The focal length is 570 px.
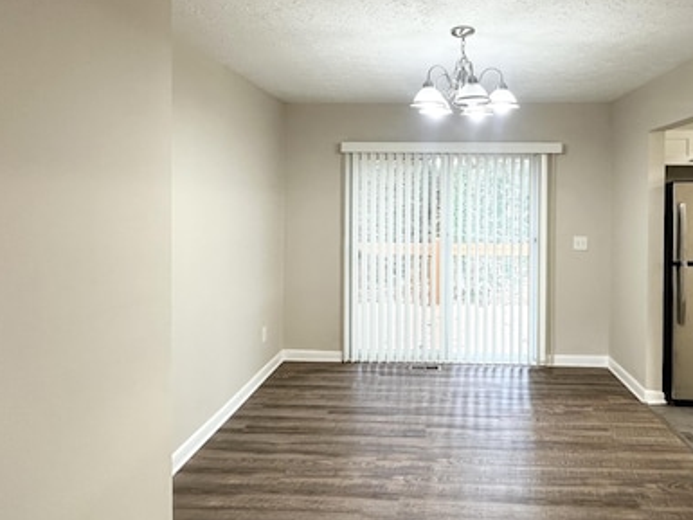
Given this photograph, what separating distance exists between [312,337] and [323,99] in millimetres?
2291

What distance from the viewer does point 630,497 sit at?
2.97 metres

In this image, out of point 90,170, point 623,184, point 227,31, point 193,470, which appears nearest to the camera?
point 90,170

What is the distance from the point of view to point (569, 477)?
3.21 m

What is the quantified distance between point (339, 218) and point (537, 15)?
3264mm

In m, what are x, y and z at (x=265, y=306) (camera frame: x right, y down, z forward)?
(-0.67, 0.38, 5.15)

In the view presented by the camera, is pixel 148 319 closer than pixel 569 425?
Yes

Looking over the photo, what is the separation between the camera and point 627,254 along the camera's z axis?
467 cm

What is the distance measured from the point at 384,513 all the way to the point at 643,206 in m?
3.01

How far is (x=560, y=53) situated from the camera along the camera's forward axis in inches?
127

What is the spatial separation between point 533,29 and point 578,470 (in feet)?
8.21

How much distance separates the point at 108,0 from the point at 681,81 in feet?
11.4

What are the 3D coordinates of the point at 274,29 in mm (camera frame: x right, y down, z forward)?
(-367, -1208, 2938)

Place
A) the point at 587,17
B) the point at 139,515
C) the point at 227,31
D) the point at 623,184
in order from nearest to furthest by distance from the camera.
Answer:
the point at 139,515, the point at 587,17, the point at 227,31, the point at 623,184

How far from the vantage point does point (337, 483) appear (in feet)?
10.8

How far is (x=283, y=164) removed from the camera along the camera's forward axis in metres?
5.55

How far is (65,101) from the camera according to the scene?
1.27 m

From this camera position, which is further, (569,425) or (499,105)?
(569,425)

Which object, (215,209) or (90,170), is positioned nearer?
(90,170)

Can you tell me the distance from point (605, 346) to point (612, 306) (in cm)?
41

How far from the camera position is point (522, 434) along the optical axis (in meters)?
3.81

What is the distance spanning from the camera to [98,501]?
1496 millimetres

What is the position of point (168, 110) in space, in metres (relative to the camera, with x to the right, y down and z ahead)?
(-0.52, -0.45, 1.74)
